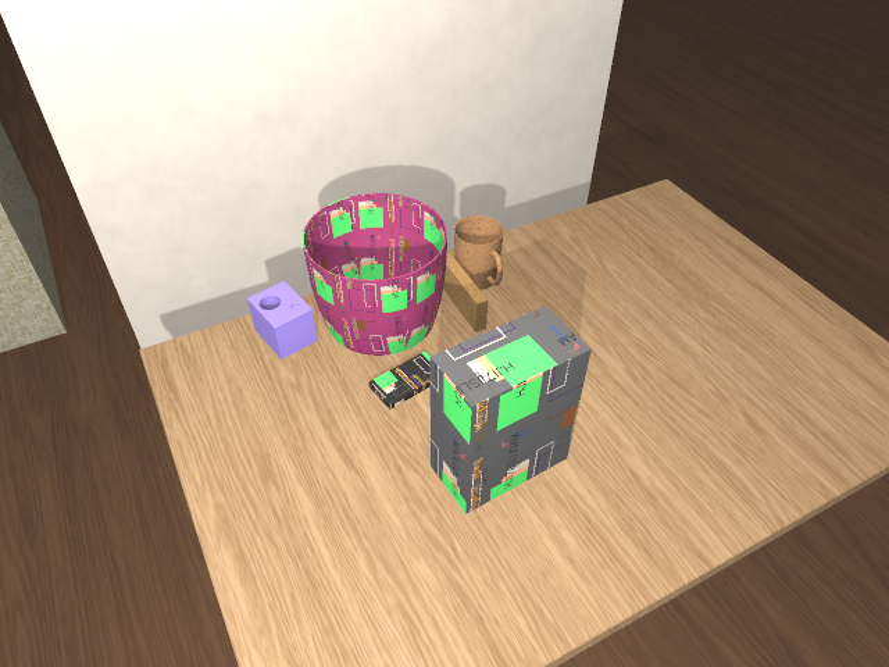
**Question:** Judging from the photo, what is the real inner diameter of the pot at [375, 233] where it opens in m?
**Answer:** 0.21 meters

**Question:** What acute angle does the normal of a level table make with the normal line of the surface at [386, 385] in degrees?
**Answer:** 0 degrees

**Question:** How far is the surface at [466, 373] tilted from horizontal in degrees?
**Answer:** 0 degrees

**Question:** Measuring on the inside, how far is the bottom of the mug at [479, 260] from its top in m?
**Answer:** 0.10 meters

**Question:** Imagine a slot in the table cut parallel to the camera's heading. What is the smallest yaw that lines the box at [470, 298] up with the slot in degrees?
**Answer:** 27 degrees

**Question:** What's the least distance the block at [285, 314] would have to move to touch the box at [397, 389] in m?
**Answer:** 0.14 meters

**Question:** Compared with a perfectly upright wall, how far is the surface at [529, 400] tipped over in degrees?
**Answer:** 0 degrees

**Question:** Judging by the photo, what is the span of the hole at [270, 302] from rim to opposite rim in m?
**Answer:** 0.03 meters

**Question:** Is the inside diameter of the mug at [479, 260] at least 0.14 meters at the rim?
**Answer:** no

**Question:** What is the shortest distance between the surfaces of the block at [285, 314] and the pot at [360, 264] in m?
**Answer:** 0.01 meters

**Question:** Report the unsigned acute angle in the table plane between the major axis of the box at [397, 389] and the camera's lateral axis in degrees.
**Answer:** 38 degrees

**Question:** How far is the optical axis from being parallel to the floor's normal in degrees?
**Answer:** 45 degrees

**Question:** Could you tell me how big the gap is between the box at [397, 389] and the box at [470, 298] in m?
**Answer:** 0.10 meters

